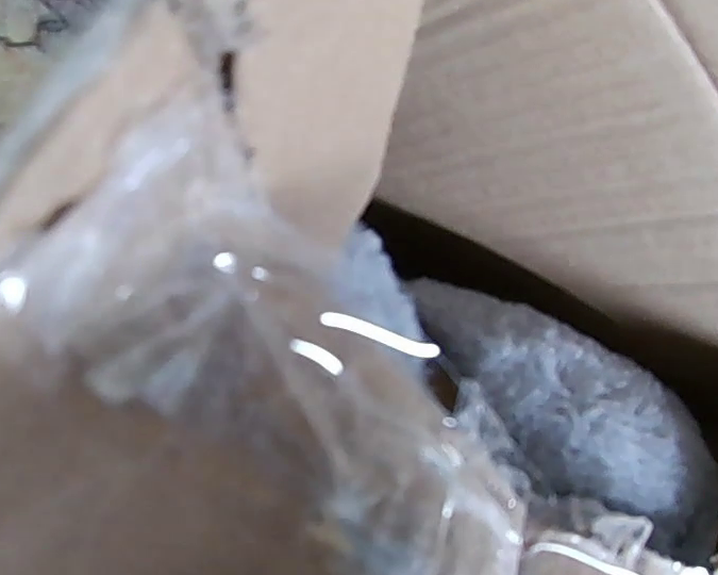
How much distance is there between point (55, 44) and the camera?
0.204 m

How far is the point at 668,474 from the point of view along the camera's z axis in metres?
0.156

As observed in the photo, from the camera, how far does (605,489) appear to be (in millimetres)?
153

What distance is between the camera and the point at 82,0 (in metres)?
0.211

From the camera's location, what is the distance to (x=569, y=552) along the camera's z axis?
0.368ft
